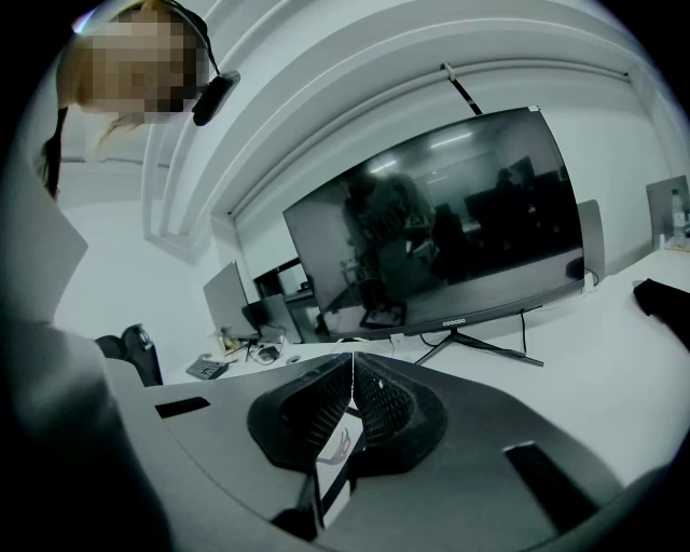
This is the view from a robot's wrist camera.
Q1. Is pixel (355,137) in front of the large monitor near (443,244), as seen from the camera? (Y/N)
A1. N.

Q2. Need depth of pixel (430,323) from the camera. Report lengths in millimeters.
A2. 303 millimeters.

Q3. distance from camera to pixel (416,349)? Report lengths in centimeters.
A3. 40.4 centimeters.

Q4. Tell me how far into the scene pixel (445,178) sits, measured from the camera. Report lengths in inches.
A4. 8.8 inches.

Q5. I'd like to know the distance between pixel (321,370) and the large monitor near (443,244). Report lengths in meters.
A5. 0.270 meters.

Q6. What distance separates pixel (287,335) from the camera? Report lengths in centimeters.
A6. 69.7 centimeters.

